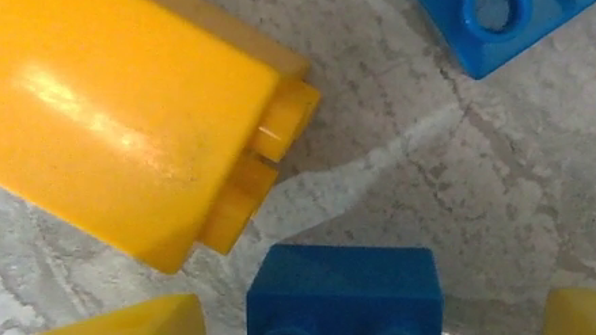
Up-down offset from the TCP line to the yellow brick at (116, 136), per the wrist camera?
up: 1.6 inches

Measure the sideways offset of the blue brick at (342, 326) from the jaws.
left: 0.2 inches

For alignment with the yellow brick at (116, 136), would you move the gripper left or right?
left

